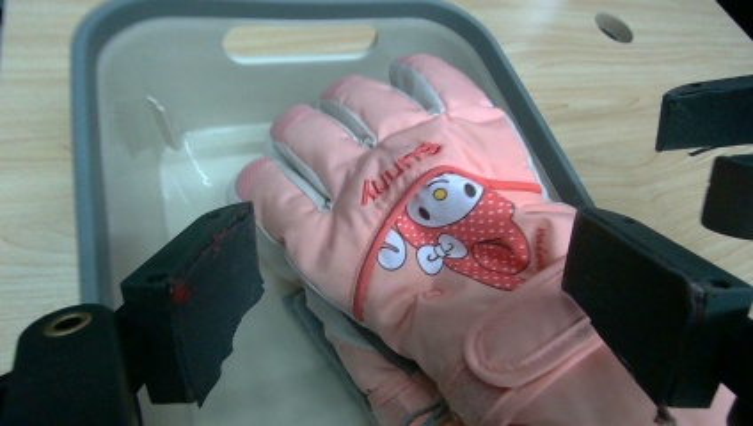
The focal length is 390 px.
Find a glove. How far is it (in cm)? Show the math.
Pixel: (416, 226)
Endpoints: (389, 346), (544, 191)
Size in the image = √((544 − 389)² + (346 − 191)²) = 219 px
True size ≈ 7.6 cm
Distance = focal length × true size ÷ size in the image = 390 × 7.6 ÷ 219 = 13.5 cm
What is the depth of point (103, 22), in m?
0.15
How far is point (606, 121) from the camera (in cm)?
35.4
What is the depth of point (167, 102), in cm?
20.2
